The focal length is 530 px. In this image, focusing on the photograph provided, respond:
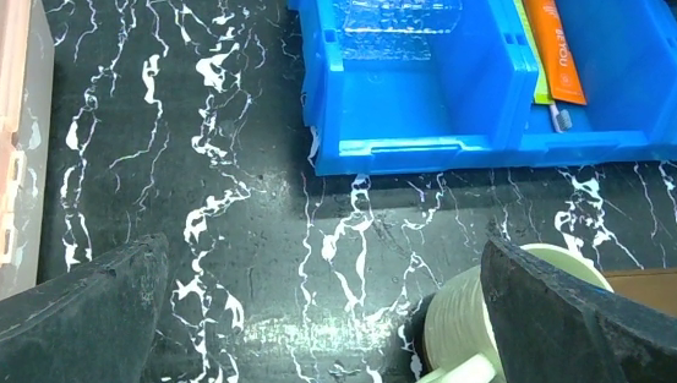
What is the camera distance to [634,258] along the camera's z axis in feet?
1.56

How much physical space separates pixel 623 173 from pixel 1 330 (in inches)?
21.60

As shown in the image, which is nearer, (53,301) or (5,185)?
(53,301)

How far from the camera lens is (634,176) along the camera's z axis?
517 millimetres

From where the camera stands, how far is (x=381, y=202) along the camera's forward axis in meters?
0.45

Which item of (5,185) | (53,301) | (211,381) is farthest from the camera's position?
(211,381)

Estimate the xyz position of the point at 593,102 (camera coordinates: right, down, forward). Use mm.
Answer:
(254, -89, 528)

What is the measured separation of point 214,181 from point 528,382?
1.139 ft

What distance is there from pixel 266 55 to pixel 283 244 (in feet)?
0.61

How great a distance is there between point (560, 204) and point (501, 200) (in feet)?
0.19

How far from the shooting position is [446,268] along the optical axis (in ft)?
1.43

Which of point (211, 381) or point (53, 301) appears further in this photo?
point (211, 381)

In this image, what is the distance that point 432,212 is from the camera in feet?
1.50

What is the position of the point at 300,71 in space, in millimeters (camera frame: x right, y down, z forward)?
(-36, -113, 496)

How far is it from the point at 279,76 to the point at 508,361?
400 millimetres

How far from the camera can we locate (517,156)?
44.7 centimetres

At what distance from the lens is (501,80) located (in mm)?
410

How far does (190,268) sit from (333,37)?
0.657 feet

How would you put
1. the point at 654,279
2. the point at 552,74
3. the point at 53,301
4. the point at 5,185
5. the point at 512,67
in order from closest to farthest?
the point at 53,301 → the point at 5,185 → the point at 512,67 → the point at 654,279 → the point at 552,74

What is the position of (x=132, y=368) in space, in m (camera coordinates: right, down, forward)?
(-0.049, 0.042, 0.124)

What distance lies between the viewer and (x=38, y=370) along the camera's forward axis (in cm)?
8.4

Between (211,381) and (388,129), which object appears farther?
(388,129)

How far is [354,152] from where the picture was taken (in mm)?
401
